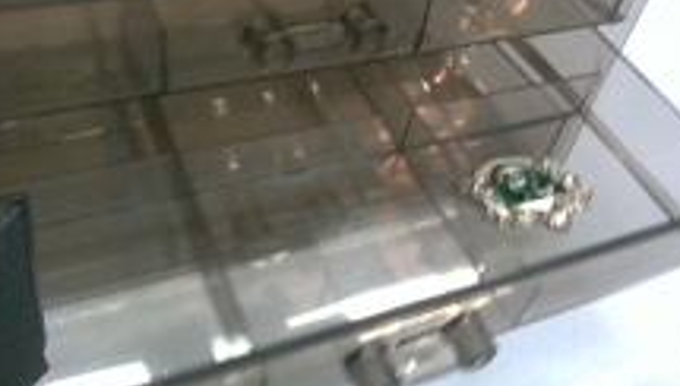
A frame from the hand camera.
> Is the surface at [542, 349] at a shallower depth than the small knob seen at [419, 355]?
No.
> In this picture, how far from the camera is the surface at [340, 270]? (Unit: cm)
22.5 centimetres.
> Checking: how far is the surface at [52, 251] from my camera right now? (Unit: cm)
20.5 centimetres.
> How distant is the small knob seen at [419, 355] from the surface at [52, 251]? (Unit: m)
0.117 metres.
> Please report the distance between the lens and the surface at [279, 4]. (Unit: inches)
6.3 inches.
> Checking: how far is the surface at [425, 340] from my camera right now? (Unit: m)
0.158 metres.
